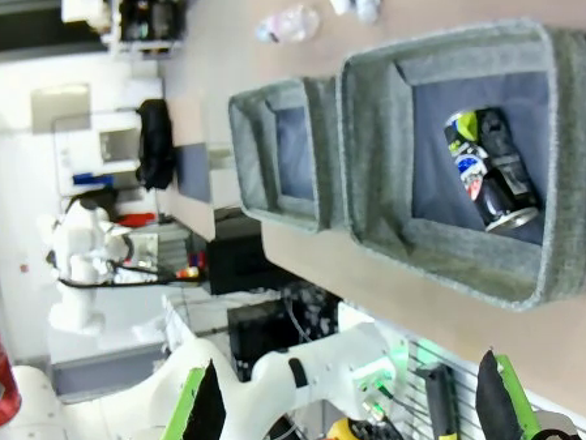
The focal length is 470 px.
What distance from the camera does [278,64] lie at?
33.14 inches

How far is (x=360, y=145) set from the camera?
550 millimetres

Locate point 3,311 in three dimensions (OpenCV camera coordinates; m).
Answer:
(-3.738, 1.118, 5.304)

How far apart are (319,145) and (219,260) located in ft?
4.393

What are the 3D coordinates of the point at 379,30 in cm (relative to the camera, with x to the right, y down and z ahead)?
(10.8, -24.3, 57.4)

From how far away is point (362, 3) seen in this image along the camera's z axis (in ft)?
1.840

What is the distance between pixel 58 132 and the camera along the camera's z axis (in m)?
5.488

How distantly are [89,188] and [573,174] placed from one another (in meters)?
6.172

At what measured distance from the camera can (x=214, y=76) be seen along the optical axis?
4093 mm

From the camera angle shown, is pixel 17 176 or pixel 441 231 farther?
pixel 17 176

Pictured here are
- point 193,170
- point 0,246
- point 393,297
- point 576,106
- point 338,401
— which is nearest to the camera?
point 576,106

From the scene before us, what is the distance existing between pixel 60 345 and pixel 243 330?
329.7 centimetres

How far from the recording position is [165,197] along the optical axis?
8.194ft

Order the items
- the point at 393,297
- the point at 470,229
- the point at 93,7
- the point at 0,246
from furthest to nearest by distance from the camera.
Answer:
the point at 0,246 > the point at 93,7 > the point at 393,297 > the point at 470,229

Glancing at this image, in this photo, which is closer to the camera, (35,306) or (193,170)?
(193,170)

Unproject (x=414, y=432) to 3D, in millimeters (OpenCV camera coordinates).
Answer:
(227, 399, 821)

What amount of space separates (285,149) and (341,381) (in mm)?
434

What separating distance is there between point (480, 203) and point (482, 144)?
53 mm

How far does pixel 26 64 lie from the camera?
5.123 metres

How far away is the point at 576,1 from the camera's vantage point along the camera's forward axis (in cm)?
32.1

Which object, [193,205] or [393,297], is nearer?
[393,297]

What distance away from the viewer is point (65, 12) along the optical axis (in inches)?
180.00

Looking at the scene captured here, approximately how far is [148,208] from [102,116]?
1361mm
